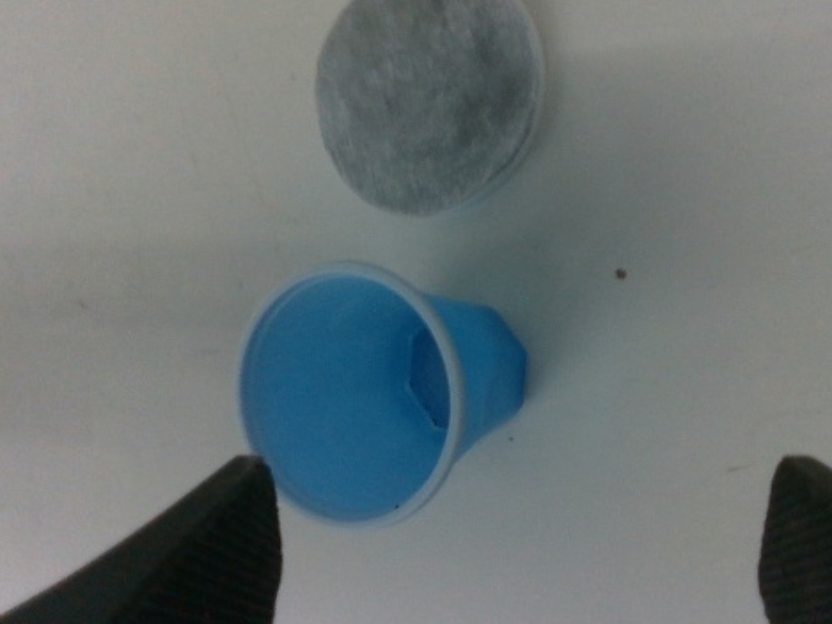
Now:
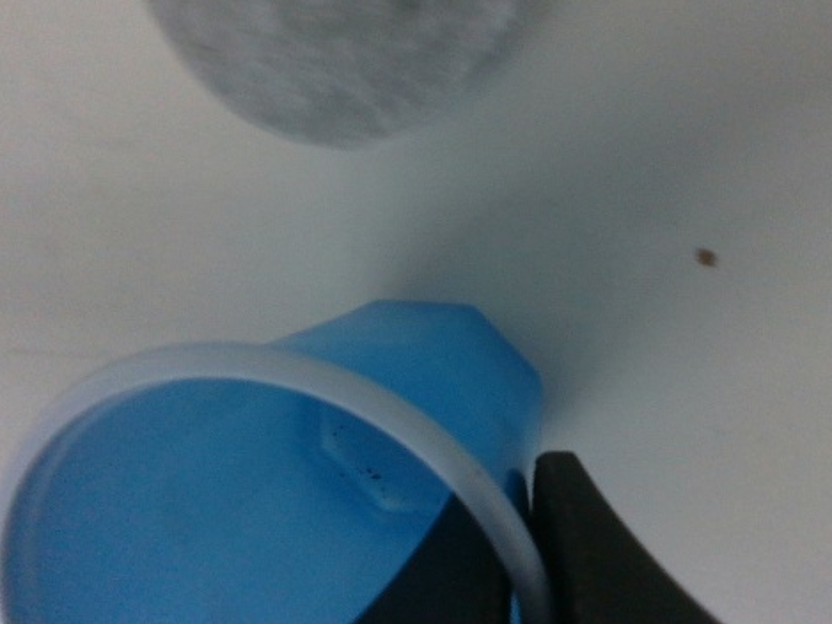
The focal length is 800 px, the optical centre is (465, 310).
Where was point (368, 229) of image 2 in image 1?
[433, 265]
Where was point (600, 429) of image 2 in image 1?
[563, 382]
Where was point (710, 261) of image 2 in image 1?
[622, 276]
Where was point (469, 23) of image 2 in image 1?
[493, 150]
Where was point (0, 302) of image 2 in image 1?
[210, 317]
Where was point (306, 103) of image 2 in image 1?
[404, 192]
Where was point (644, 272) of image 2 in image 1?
[587, 285]
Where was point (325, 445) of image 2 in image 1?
[399, 389]
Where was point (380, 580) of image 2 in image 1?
[425, 456]
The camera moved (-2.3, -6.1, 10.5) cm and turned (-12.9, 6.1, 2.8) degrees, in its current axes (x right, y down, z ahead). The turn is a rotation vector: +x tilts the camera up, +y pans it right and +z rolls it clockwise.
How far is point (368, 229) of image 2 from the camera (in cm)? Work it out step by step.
Match in image 1: (433, 265)
Lens distortion: small
Corrected for the turn = (433, 265) rotated by (12.9, -6.1, -2.8) degrees = (337, 81)
Parallax in y = 81 - 229 = -148 px
Pixels from centre = 81 - 310 = -229 px
Depth = (focal length * move down - pixels from centre * move ahead) / parallax = (800 * (-6.1) - (-229) * 10.5) / (-148) = (-4880 - (-2404.5)) / (-148) = -2475.5 / (-148) = 16.7 cm
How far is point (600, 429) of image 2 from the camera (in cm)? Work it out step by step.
Match in image 1: (563, 382)
Lens distortion: small
Corrected for the turn = (563, 382) rotated by (12.9, -6.1, -2.8) degrees = (476, 198)
Parallax in y = 198 - 429 = -231 px
Pixels from centre = 198 - 310 = -112 px
Depth = (focal length * move down - pixels from centre * move ahead) / parallax = (800 * (-6.1) - (-112) * 10.5) / (-231) = (-4880 - (-1176)) / (-231) = -3704 / (-231) = 16.0 cm
